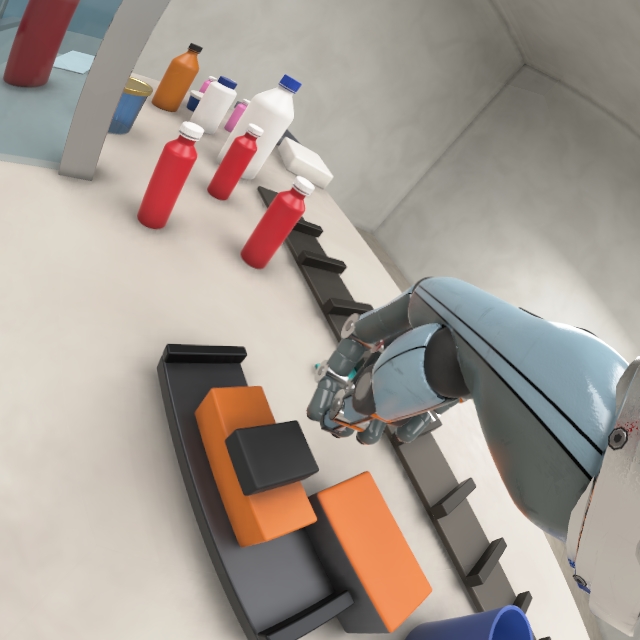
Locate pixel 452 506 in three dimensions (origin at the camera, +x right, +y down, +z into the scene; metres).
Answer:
(0.142, 0.200, 0.297)

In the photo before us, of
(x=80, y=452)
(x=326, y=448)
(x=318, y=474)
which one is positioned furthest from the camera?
(x=326, y=448)

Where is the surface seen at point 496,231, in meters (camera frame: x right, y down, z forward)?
(1.768, -0.887, 2.923)

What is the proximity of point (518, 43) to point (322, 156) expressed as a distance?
8.611 ft

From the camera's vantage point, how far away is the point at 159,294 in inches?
11.73

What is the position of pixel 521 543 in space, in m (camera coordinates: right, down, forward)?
(0.312, 0.346, 0.365)

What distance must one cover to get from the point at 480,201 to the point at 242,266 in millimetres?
3391

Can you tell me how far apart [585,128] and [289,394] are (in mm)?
3775

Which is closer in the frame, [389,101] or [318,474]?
[318,474]

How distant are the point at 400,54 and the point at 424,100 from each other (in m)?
0.612

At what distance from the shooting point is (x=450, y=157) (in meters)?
3.301

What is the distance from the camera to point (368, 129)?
2788mm

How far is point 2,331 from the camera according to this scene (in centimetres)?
16.8

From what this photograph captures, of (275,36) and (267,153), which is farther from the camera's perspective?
(275,36)

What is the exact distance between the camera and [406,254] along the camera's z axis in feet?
12.145

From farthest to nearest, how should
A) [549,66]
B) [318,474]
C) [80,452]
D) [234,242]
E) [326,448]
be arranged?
[549,66] > [234,242] > [326,448] > [318,474] > [80,452]

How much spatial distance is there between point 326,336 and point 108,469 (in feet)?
0.988

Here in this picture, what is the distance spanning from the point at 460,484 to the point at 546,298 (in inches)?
115.34

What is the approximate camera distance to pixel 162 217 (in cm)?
34.4

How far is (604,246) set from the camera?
212.6 cm

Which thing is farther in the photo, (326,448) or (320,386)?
(326,448)

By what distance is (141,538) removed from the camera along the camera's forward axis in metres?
0.155

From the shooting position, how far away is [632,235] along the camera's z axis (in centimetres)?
191.5
